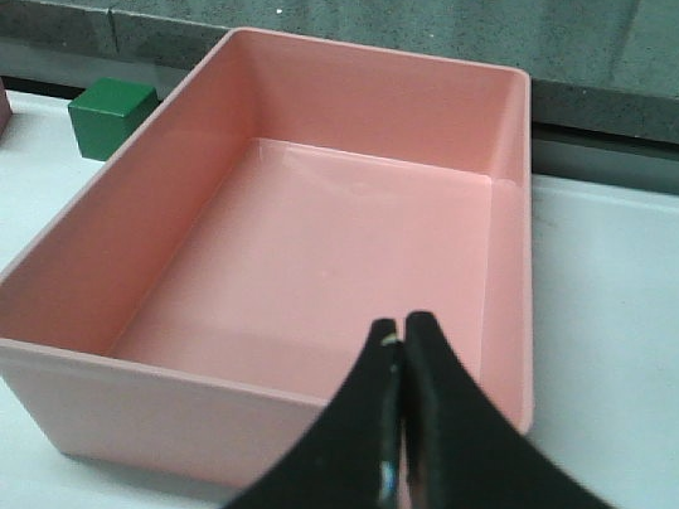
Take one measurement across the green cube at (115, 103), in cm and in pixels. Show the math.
True size ≈ 6.6 cm
Edges: (78, 141), (136, 83)
Size in pixels = √((136 - 78)² + (141 - 83)²) = 82 px
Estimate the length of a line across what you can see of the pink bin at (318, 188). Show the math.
True size ≈ 25.3 cm
Edges: (17, 260), (529, 254)
Size in pixels = √((529 - 17)² + (260 - 254)²) = 512 px
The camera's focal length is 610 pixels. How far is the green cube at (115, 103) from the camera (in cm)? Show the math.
Depth = focal length · true size / size in pixels = 610 · 6.6 / 82 = 49.1 cm
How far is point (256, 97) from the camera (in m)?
0.527
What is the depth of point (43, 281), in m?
0.307
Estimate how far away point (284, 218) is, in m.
0.471
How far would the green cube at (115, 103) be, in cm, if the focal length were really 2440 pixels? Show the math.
Depth = focal length · true size / size in pixels = 2440 · 6.6 / 82 = 196.4 cm
